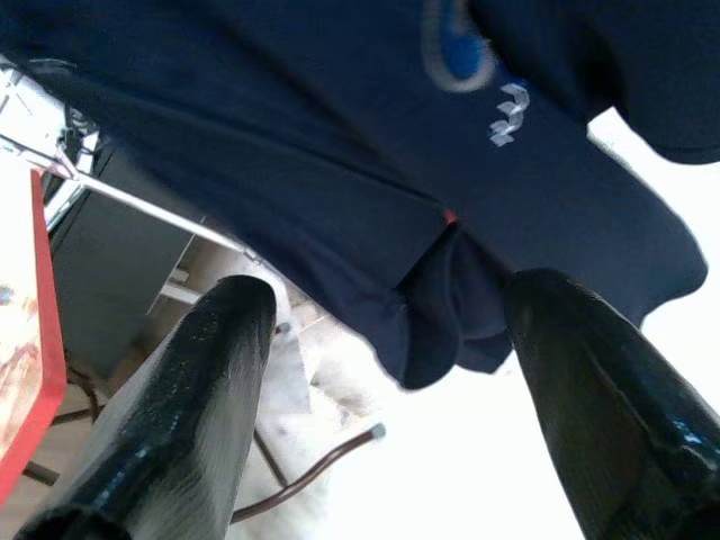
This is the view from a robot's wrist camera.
**Question:** What is the depth value of the spot at (x=602, y=379)? Give it in centimetres.
**Answer:** 6.5

**Question:** Distance from the spot at (x=51, y=356) to the spot at (x=639, y=363)? Give it in centimetres.
**Answer:** 55.1

**Question:** What is the distance between the camera and the spot at (x=179, y=341)? Give it in centimetres.
**Answer:** 6.9

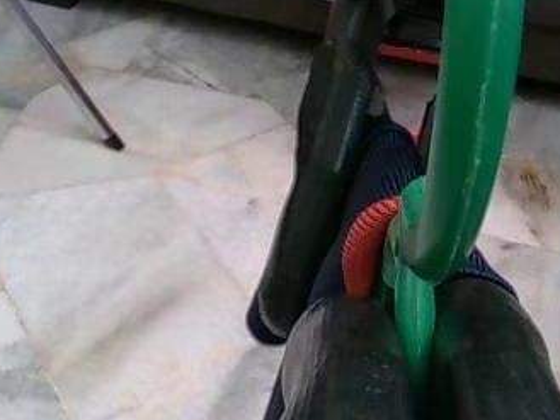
**Question:** What is the depth value of the spot at (x=36, y=245)? Give it in centimetres.
**Answer:** 122.2

**Question:** Distance from the spot at (x=9, y=342) to the spot at (x=434, y=255)? Give it in centimetres.
**Answer:** 111.0

**Question:** What is the distance between the camera and the spot at (x=194, y=340)? Give it in centimetres.
**Answer:** 108.4

